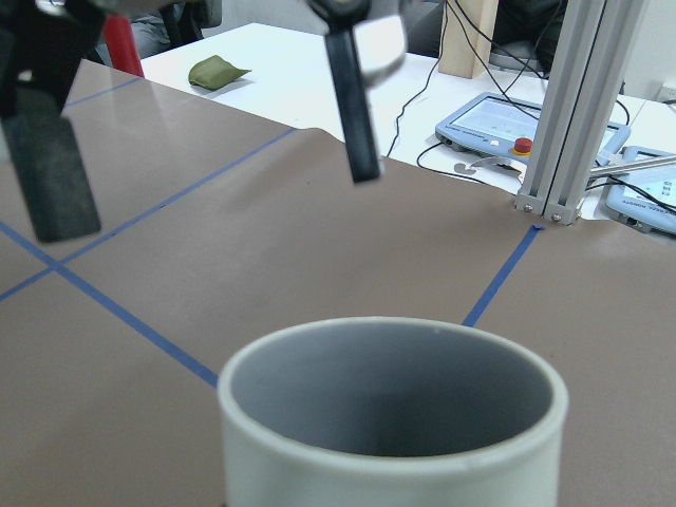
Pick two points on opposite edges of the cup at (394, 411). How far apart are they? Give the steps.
Actual span ≈ 9.3 cm
Edges: (222, 411), (566, 411)
Span in pixels = 566 - 222 = 344 px
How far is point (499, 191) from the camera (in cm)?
60.8
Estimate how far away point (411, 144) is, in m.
0.94
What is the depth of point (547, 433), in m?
0.12
